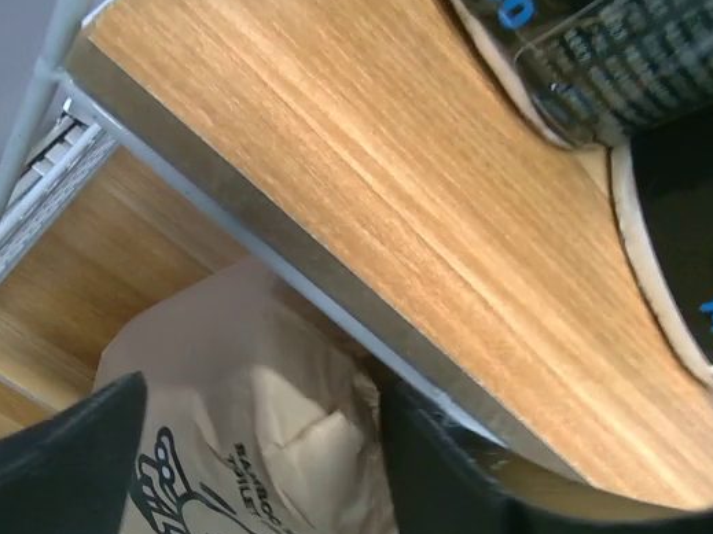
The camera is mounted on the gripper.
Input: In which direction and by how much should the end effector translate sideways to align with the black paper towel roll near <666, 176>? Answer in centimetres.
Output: 11.5 centimetres right
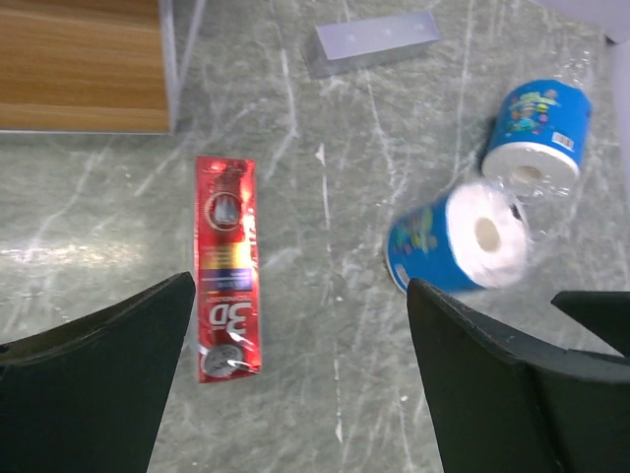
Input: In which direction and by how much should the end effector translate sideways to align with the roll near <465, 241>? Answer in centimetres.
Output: 14.9 centimetres right
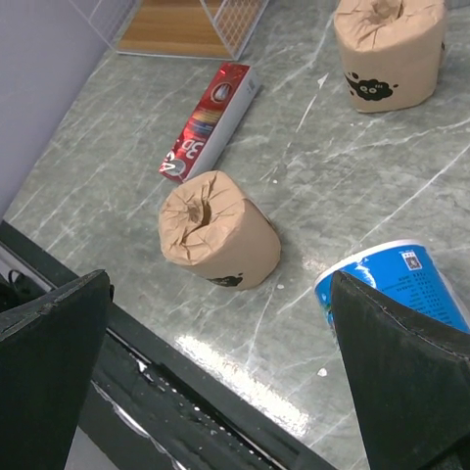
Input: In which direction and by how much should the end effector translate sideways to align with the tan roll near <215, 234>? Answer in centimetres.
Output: 1.3 centimetres left
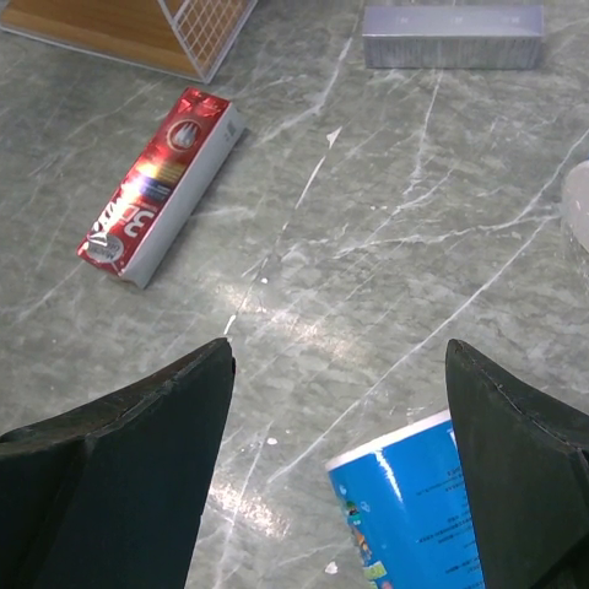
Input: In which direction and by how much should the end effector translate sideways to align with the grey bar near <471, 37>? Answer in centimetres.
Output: 11.3 centimetres right
